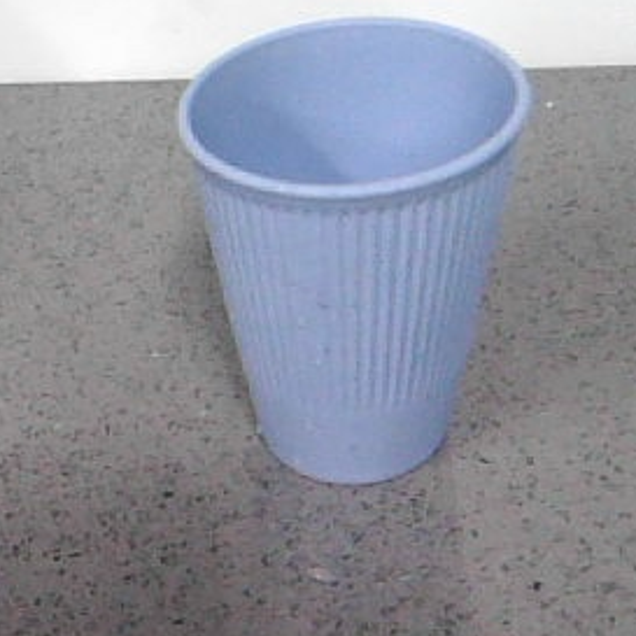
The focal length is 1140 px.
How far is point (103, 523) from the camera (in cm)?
33.1
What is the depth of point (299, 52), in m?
0.300
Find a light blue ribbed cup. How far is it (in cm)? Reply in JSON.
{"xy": [350, 140], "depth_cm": 31.5}
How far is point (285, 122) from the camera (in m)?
0.308
